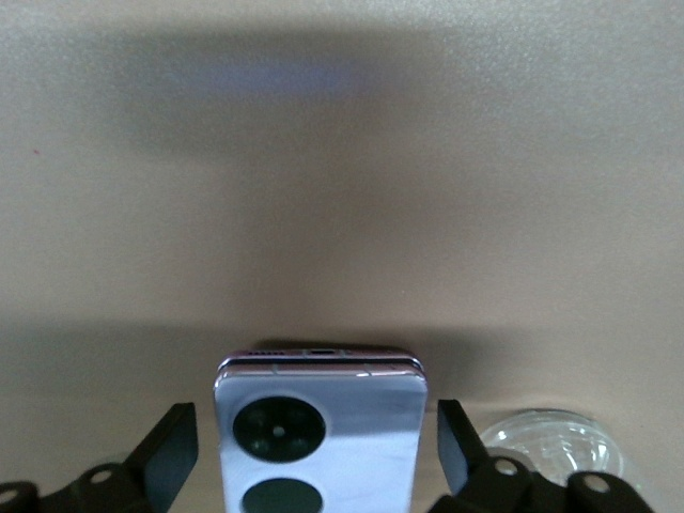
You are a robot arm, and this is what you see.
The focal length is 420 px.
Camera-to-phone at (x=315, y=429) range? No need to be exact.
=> 15 centimeters
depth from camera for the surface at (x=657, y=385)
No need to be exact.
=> 15 centimeters
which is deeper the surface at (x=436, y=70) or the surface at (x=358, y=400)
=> the surface at (x=358, y=400)
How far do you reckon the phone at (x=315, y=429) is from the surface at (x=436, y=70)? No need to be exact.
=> 12 centimeters
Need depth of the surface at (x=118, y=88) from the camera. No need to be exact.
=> 12 centimeters
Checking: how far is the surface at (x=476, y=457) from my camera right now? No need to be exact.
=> 11 centimeters
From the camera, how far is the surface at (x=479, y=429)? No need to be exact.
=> 17 centimeters
